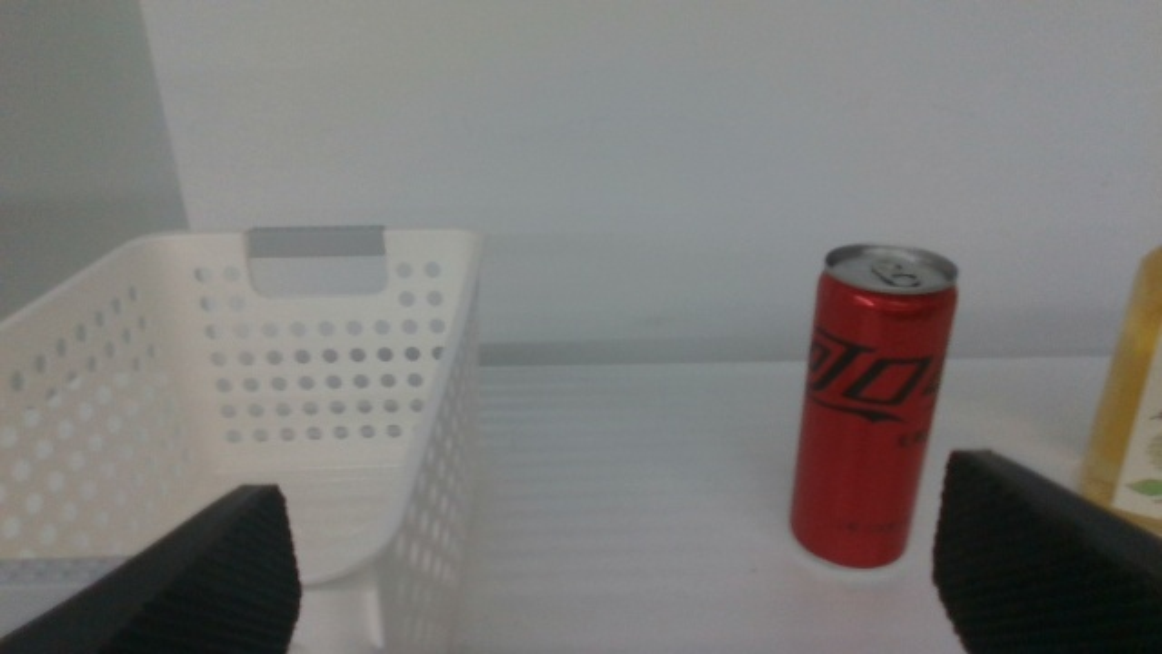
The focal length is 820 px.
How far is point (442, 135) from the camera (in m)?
0.574
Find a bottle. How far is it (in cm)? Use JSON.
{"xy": [1122, 456], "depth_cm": 40.4}
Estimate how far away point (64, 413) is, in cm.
35.9
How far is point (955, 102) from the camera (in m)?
0.552
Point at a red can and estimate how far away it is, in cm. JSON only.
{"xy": [885, 300], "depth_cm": 32.9}
